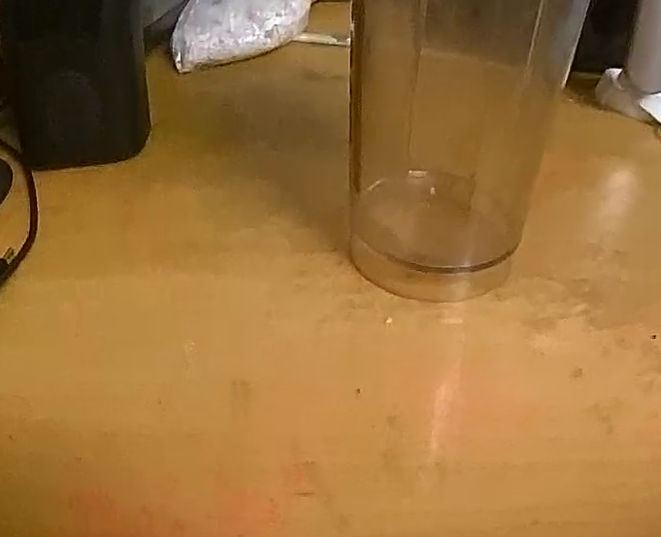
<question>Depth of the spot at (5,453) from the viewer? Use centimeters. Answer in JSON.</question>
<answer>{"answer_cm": 24.3}</answer>
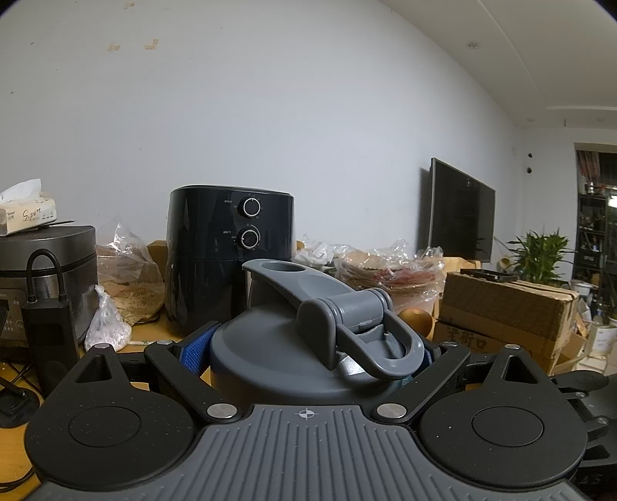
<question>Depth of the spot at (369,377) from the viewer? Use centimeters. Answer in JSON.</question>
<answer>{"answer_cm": 9.1}</answer>
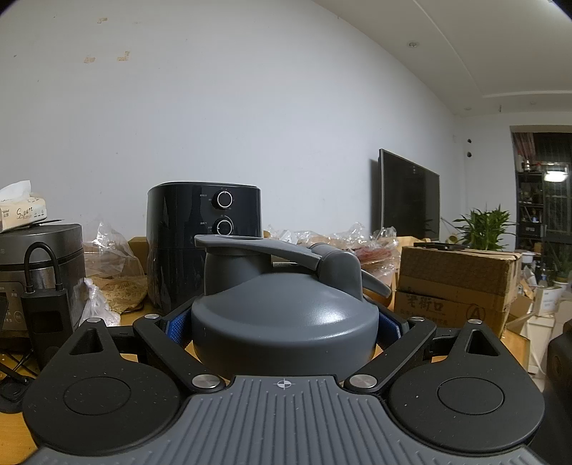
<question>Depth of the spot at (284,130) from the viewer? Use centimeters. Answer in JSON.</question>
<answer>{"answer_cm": 115.5}</answer>
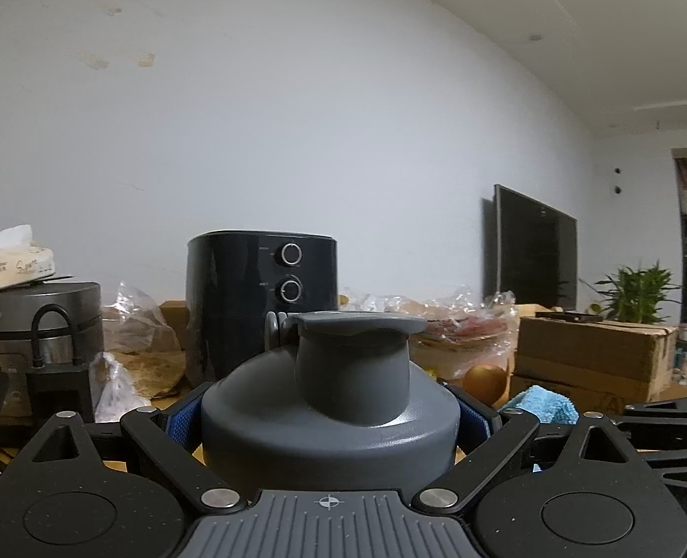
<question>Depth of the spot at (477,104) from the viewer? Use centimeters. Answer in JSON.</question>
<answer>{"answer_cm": 159.0}</answer>
